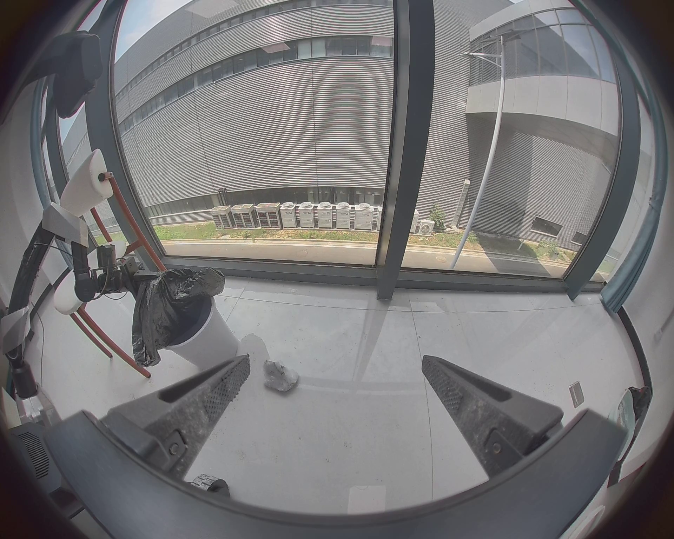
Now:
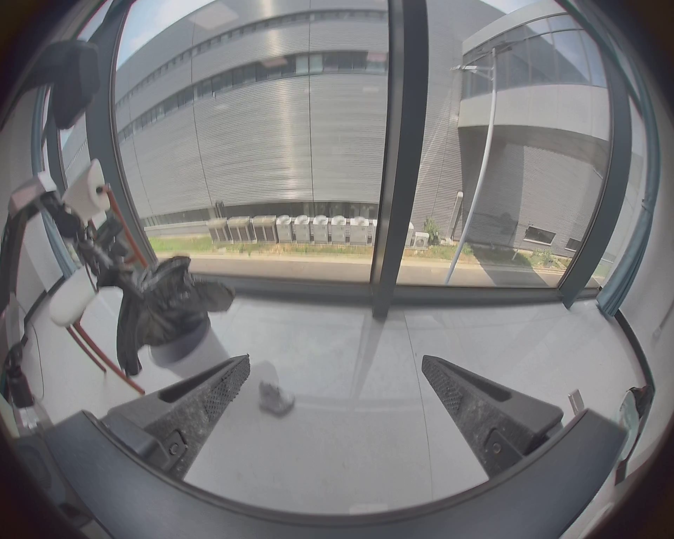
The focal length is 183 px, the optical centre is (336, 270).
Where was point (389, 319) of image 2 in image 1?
[393, 303]
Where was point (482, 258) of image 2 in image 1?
[488, 247]
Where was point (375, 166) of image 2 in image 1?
[380, 151]
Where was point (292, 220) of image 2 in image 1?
[296, 205]
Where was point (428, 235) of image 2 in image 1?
[433, 222]
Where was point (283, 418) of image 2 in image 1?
[287, 396]
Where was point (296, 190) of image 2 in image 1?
[300, 175]
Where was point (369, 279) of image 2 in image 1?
[374, 263]
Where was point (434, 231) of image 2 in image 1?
[440, 218]
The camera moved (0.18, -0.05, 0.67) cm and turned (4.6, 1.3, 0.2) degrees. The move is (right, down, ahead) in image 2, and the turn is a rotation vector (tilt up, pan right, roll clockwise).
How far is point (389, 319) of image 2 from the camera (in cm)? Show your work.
Match in image 1: (393, 303)
Lens distortion: small
With the camera's turn undone = (393, 303) rotated by (-4.6, -1.3, -0.2) degrees = (390, 318)
Parallax in x = 390 - 389 = 1 px, too small to triangulate
Depth by eye ≈ 74.7 cm
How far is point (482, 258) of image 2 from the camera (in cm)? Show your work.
Match in image 1: (488, 247)
Lens distortion: too large to triangulate
Depth by eye ≈ 73.5 cm
